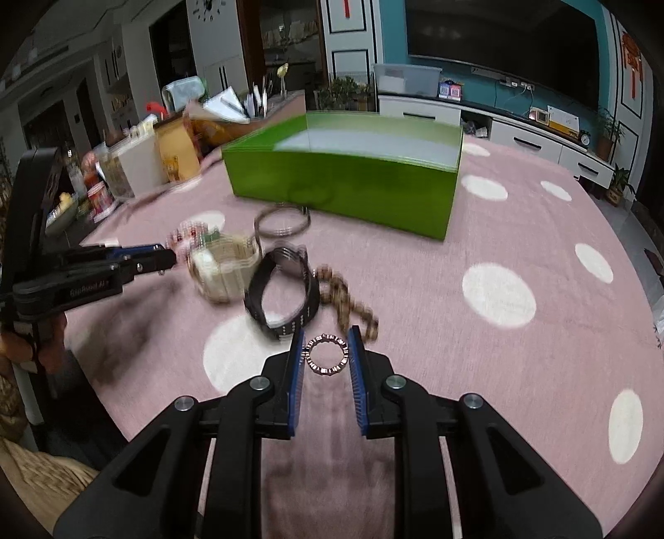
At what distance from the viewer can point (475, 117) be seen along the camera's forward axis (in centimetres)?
138.7

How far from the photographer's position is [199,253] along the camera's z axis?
0.180 metres

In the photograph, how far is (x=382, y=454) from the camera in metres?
0.109

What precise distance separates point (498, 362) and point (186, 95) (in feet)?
2.727

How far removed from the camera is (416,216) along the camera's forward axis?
22.2cm

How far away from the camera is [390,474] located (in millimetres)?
99

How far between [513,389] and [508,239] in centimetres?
16.8

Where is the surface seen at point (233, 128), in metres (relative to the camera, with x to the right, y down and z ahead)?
(-0.210, -0.312, 0.477)

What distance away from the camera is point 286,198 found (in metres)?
0.286

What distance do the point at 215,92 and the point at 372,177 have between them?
10.341 ft

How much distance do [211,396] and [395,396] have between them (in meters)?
0.126

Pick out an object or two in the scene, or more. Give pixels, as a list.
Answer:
- brown chain (348, 303)
- small studded ring bracelet (325, 353)

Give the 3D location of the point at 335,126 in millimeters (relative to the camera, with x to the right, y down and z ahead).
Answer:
(12, -247, 392)

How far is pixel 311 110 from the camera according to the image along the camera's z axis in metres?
3.210

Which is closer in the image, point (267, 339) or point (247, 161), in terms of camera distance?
point (267, 339)

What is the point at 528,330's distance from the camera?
0.147 metres

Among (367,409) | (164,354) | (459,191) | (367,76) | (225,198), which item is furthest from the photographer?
(367,76)

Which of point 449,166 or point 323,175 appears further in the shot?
point 449,166
